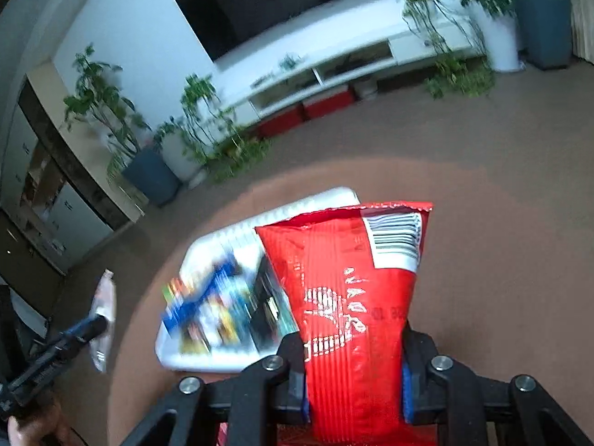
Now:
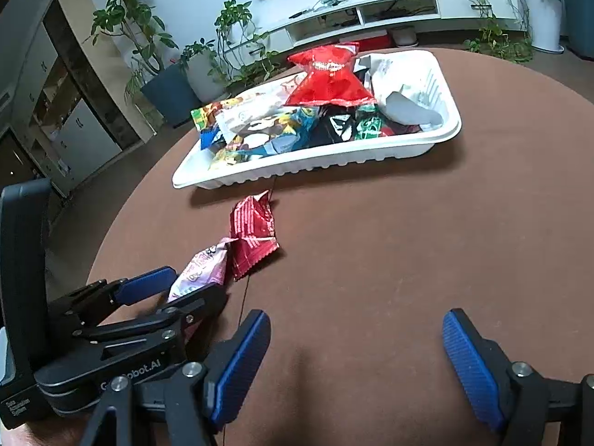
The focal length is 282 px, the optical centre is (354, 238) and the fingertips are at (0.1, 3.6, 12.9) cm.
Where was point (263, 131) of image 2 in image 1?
[212, 326]
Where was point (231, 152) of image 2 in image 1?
[193, 336]
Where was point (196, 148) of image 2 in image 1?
[163, 326]
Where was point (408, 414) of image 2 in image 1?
out of view
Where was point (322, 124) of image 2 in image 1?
[260, 308]
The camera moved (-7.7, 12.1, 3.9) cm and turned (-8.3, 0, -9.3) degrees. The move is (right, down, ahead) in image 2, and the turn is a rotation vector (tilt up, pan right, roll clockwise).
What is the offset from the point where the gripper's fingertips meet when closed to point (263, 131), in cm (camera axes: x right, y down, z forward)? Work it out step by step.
Same point in image 1: (212, 326)
Lens distortion: too large to triangulate
Depth ~ 22.2 cm
Right of the camera ~ -7.8 cm
Down from the camera ~ -9.3 cm
From the fingertips = (right, down, depth) - fingertips = (-7.8, -9.3, 22.2) - (0.1, 3.6, 12.9) = (-7.9, -12.9, 9.3) cm
If I closed now, would that point be between the fingertips? no
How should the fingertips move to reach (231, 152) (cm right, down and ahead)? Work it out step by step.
Same point in image 1: (193, 336)
Lens distortion: too large to triangulate
Depth ~ 24.2 cm
Right of the camera ~ -11.8 cm
Down from the camera ~ -8.2 cm
From the fingertips = (right, down, depth) - fingertips = (-11.8, -8.2, 24.2) - (0.1, 3.6, 12.9) = (-11.9, -11.8, 11.3) cm
If I closed now, would that point be between the fingertips? no
